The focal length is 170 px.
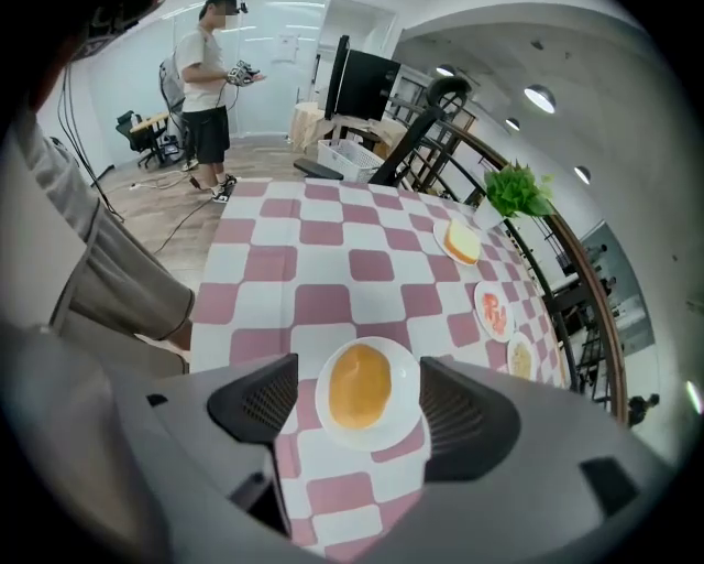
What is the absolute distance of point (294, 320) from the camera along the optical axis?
8.67 inches

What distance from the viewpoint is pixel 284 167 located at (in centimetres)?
152.8

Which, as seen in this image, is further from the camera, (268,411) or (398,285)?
(398,285)

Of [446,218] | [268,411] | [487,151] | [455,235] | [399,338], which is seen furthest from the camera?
[487,151]

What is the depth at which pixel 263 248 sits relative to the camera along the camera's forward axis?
26.1 centimetres

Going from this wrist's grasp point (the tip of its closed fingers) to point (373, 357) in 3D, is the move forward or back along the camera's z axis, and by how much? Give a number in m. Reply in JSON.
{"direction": "forward", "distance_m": 0.065}

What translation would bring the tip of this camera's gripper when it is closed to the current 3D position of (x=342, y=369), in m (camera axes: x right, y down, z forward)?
(-0.008, 0.045, 0.056)

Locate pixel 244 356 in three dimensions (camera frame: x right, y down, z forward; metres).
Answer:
(-0.145, 0.102, 0.180)

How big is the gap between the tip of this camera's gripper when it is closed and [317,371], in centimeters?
12.1

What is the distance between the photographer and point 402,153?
0.53 meters

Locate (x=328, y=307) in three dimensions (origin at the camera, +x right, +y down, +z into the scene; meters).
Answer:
(-0.042, 0.045, 0.241)

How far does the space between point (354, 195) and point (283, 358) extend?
1.316 ft

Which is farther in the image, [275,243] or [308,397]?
[275,243]

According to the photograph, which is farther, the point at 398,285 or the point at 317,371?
the point at 398,285

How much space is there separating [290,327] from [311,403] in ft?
0.34

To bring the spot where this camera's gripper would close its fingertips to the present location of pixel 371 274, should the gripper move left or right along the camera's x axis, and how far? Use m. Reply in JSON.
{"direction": "right", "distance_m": 0.033}

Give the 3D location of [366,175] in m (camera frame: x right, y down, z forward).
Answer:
(0.050, -0.495, 0.732)

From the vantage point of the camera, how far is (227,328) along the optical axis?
0.619ft

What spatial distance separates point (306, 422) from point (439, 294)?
0.994ft

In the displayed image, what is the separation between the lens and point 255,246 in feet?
0.85

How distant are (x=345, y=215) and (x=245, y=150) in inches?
95.76

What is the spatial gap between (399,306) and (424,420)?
0.599 feet

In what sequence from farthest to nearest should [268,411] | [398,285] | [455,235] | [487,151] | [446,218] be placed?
[487,151] > [446,218] > [455,235] > [398,285] > [268,411]

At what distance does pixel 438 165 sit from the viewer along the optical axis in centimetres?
109.0

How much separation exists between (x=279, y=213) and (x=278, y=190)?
3.29 inches

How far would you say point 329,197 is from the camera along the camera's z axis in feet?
1.19

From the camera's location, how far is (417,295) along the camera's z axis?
29.1 centimetres
